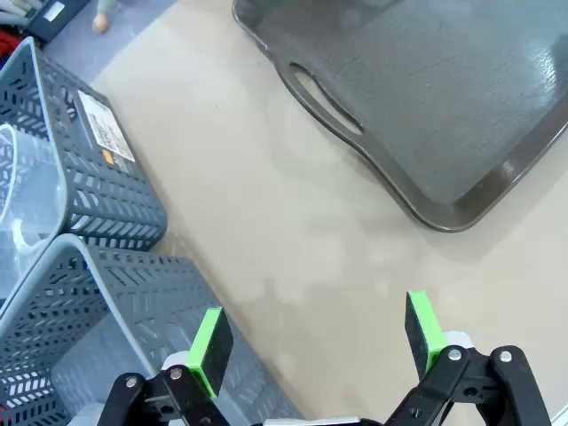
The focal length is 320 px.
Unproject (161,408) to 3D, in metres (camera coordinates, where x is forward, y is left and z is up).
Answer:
(0.087, 0.041, -0.062)

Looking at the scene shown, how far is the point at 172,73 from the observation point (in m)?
0.30

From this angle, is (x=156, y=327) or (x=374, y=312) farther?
(x=374, y=312)

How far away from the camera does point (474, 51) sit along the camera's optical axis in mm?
224

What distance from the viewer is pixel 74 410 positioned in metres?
0.29

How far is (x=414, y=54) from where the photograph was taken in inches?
9.33

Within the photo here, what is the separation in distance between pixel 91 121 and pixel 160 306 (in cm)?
18.1

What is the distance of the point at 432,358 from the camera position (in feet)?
0.30

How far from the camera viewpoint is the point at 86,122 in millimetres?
230

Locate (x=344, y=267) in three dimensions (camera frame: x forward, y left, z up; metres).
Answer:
(0.241, -0.045, -0.038)

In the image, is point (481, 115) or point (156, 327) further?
point (481, 115)

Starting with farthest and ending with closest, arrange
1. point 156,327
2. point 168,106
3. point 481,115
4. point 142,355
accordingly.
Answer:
1. point 168,106
2. point 481,115
3. point 156,327
4. point 142,355

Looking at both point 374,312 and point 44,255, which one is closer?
point 44,255

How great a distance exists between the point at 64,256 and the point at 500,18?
1.341 feet

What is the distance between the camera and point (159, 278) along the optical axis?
0.20 metres

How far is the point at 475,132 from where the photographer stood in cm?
22.1

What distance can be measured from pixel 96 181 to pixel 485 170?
0.941 feet

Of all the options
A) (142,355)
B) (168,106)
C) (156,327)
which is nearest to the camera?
(142,355)

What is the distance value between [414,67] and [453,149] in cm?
7.8

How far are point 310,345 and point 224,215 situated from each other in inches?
5.04

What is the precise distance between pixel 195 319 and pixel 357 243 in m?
0.13

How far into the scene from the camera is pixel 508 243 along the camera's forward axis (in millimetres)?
212

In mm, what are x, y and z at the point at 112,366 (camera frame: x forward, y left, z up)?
(274, 179, -153)
